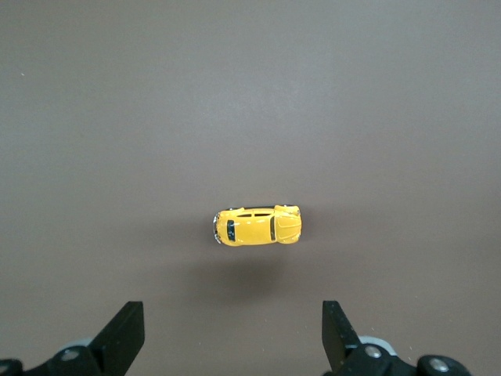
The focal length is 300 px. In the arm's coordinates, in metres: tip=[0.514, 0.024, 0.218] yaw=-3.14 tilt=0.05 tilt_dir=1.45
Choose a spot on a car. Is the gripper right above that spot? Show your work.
Car: at (257, 226)
Going straight down, the gripper lands at: (245, 220)
Error right in the picture ≈ 0.014 m
Error up in the picture ≈ -0.008 m
Picture right, in the arm's axes = (cos(yaw), sin(yaw)) = (cos(-3.14), sin(-3.14)) = (-1.000, -0.002)
Picture up, in the arm's axes = (-sin(yaw), cos(yaw)) = (0.002, -1.000)
Move = error right × picture right + error up × picture up = 0.014 × (-1.000, -0.002) + (-0.008) × (0.002, -1.000) = (-0.014, 0.008) m
New position = tip + move = (0.514, 0.024) + (-0.014, 0.008) = (0.500, 0.032) m
Distance to move = √((-0.014)² + 0.008²) = 0.016 m
Lined up (within 0.02 m)? 0.016 < 0.02, so yes
